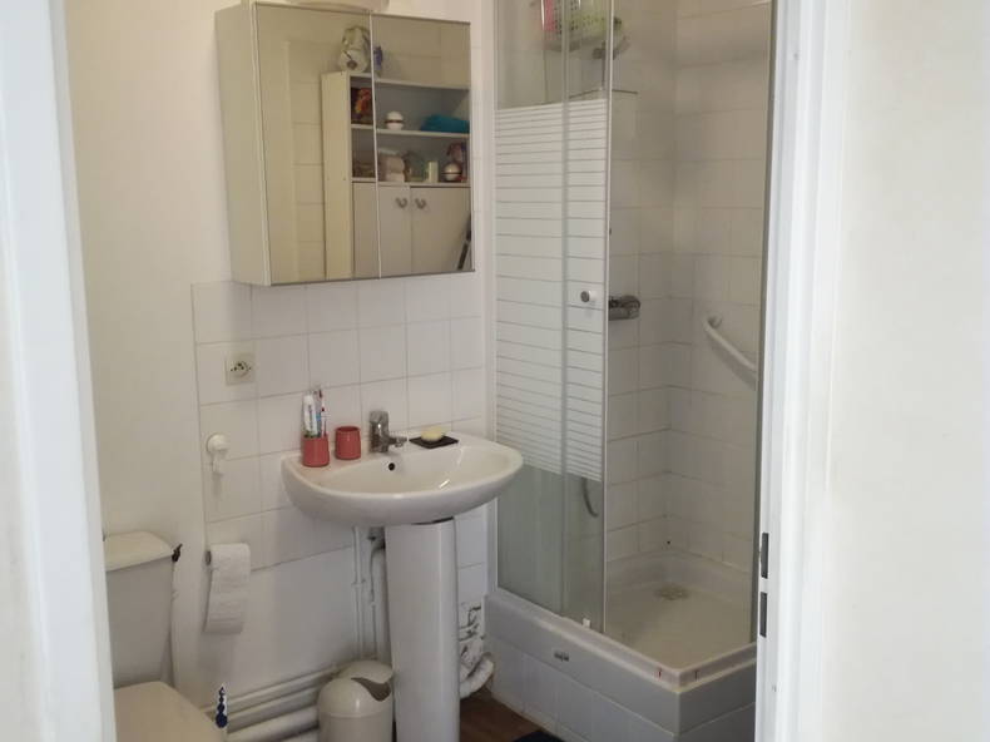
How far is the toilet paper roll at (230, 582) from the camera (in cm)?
257.7
